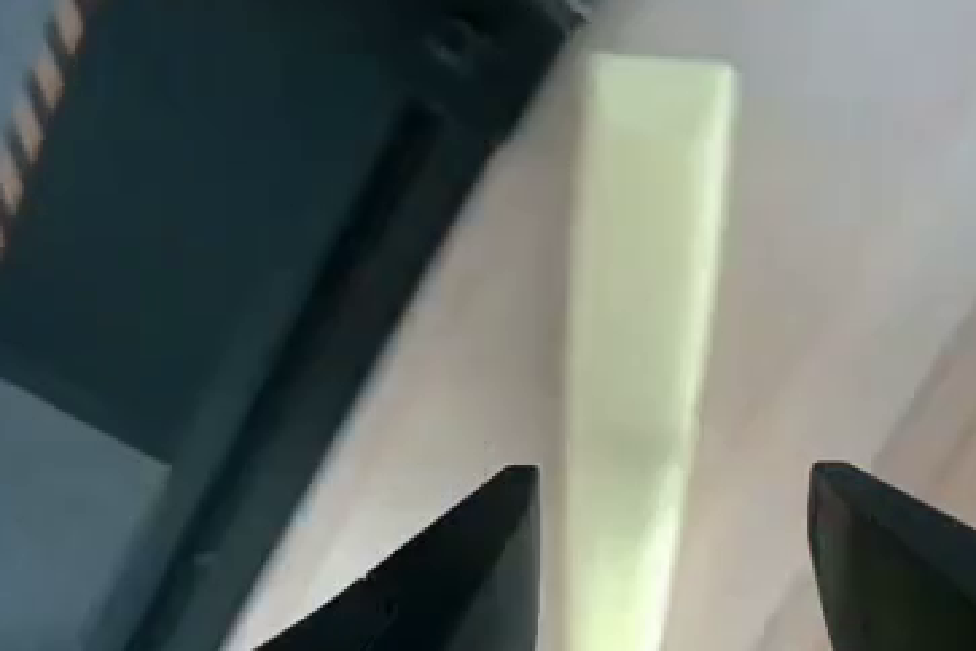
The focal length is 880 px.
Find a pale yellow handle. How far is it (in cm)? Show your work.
Location: (635, 394)
Opposite edges: (566, 447), (692, 459)
Size in the image = √((692 − 566)² + (459 − 447)²) = 127 px
Physical size ≈ 1.8 cm
Distance from the camera = focal length × physical size ÷ size in the image = 880 × 1.8 ÷ 127 = 12.5 cm
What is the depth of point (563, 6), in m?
0.116
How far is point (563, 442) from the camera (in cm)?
12.8
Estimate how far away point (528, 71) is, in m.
0.117
